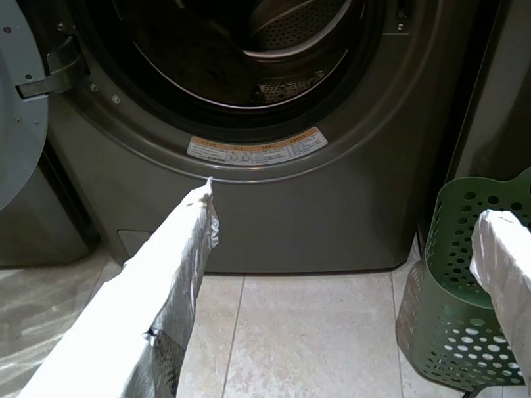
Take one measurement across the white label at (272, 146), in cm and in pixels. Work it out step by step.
Physical size ≈ 24.7 cm
Endpoints: (187, 154), (327, 142)
Apparent size = √((327 − 187)² + (154 − 142)²) = 141 px
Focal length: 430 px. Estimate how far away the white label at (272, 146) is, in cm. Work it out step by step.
Depth = focal length × physical size ÷ apparent size = 430 × 24.7 ÷ 141 = 75.3 cm
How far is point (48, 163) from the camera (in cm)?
81.7
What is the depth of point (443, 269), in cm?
89.3
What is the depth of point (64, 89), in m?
0.617
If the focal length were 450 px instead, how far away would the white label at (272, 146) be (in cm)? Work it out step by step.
Depth = focal length × physical size ÷ apparent size = 450 × 24.7 ÷ 141 = 78.8 cm
